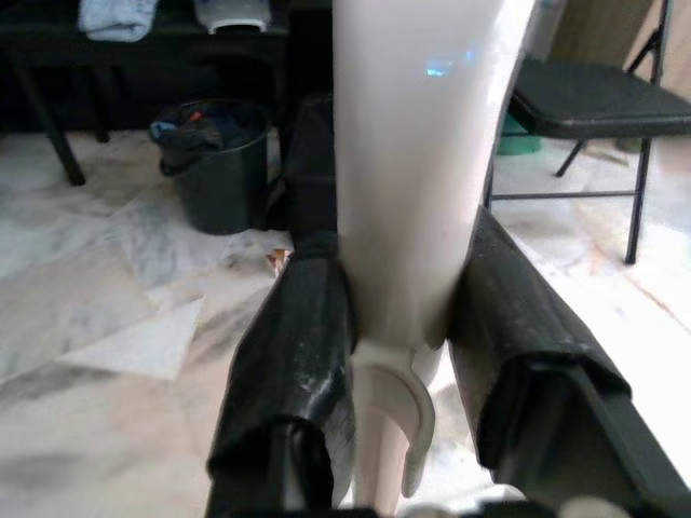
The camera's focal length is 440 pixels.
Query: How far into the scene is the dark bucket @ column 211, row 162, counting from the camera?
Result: 994 mm
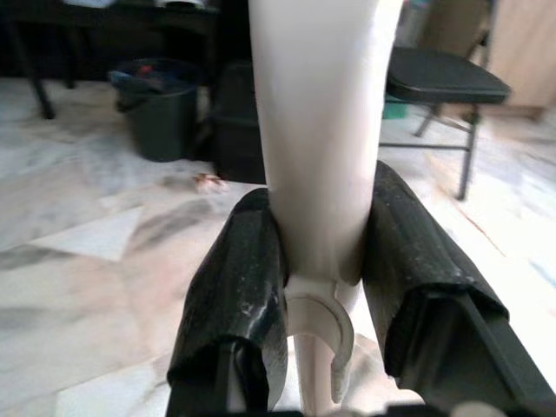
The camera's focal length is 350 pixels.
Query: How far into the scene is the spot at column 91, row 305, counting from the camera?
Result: 856 mm
